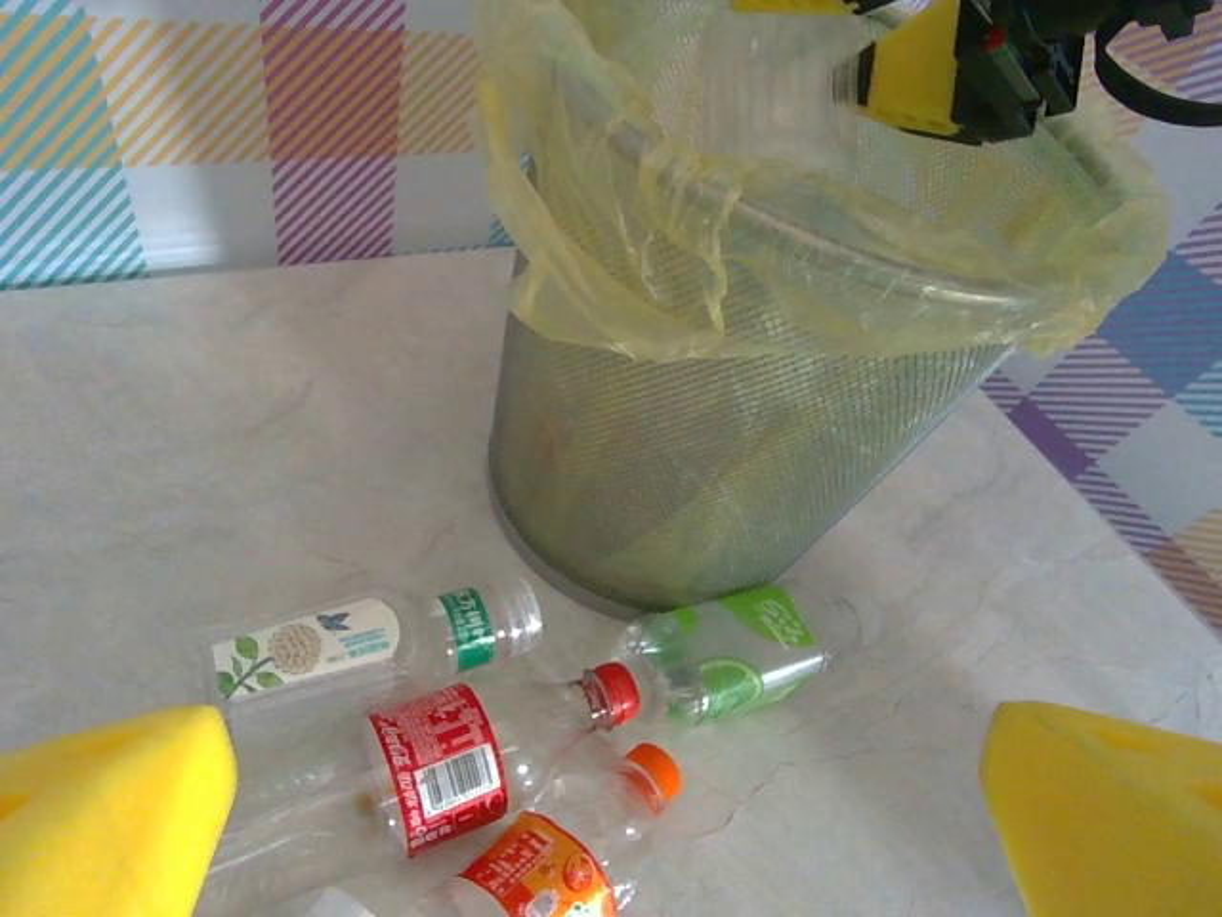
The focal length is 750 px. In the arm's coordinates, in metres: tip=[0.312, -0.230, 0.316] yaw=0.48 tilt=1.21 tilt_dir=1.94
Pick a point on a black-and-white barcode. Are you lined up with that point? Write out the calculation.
Black-and-white barcode: pixel (474, 780)
Spot straight below the gripper: below the picture
Offset right in the picture ≈ 0.011 m
Offset up in the picture ≈ 0.075 m
Picture right, in the arm's axes = (cos(yaw), sin(yaw)) = (cos(0.48), sin(0.48)) = (0.887, 0.462)
Picture up, in the arm's axes = (-sin(yaw), cos(yaw)) = (-0.462, 0.887)
Move = offset right × picture right + offset up × picture up = 0.011 × (0.887, 0.462) + 0.075 × (-0.462, 0.887) = (-0.025, 0.072) m
New position = tip + move = (0.312, -0.230) + (-0.025, 0.072) = (0.287, -0.158) m
Distance to move = √((-0.025)² + 0.072²) = 0.076 m
Lined up (within 0.02 m)? 0.076 ≥ 0.02, so no
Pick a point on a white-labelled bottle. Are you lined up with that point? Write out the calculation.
White-labelled bottle: pixel (316, 650)
Spot straight below the gripper: below the picture
Offset right in the picture ≈ -0.064 m
Offset up in the picture ≈ 0.124 m
Picture right, in the arm's axes = (cos(yaw), sin(yaw)) = (cos(0.48), sin(0.48)) = (0.887, 0.462)
Picture up, in the arm's axes = (-sin(yaw), cos(yaw)) = (-0.462, 0.887)
Move = offset right × picture right + offset up × picture up = -0.064 × (0.887, 0.462) + 0.124 × (-0.462, 0.887) = (-0.114, 0.080) m
New position = tip + move = (0.312, -0.230) + (-0.114, 0.080) = (0.198, -0.150) m
Distance to move = √((-0.114)² + 0.080²) = 0.139 m
Lined up (within 0.02 m)? 0.139 ≥ 0.02, so no
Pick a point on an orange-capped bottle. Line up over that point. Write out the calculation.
Orange-capped bottle: pixel (575, 860)
Spot straight below the gripper: below the picture
Offset right in the picture ≈ 0.055 m
Offset up in the picture ≈ 0.048 m
Picture right, in the arm's axes = (cos(yaw), sin(yaw)) = (cos(0.48), sin(0.48)) = (0.887, 0.462)
Picture up, in the arm's axes = (-sin(yaw), cos(yaw)) = (-0.462, 0.887)
Move = offset right × picture right + offset up × picture up = 0.055 × (0.887, 0.462) + 0.048 × (-0.462, 0.887) = (0.027, 0.068) m
New position = tip + move = (0.312, -0.230) + (0.027, 0.068) = (0.339, -0.162) m
Distance to move = √(0.027² + 0.068²) = 0.073 m
Lined up already (within 0.02 m)? 0.073 ≥ 0.02, so no
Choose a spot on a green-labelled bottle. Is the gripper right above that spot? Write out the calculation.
Green-labelled bottle: pixel (745, 660)
Spot straight below the gripper: below the picture
Offset right in the picture ≈ 0.142 m
Offset up in the picture ≈ 0.146 m
Picture right, in the arm's axes = (cos(yaw), sin(yaw)) = (cos(0.48), sin(0.48)) = (0.887, 0.462)
Picture up, in the arm's axes = (-sin(yaw), cos(yaw)) = (-0.462, 0.887)
Move = offset right × picture right + offset up × picture up = 0.142 × (0.887, 0.462) + 0.146 × (-0.462, 0.887) = (0.059, 0.195) m
New position = tip + move = (0.312, -0.230) + (0.059, 0.195) = (0.371, -0.035) m
Distance to move = √(0.059² + 0.195²) = 0.204 m
Lined up (within 0.02 m)? 0.204 ≥ 0.02, so no
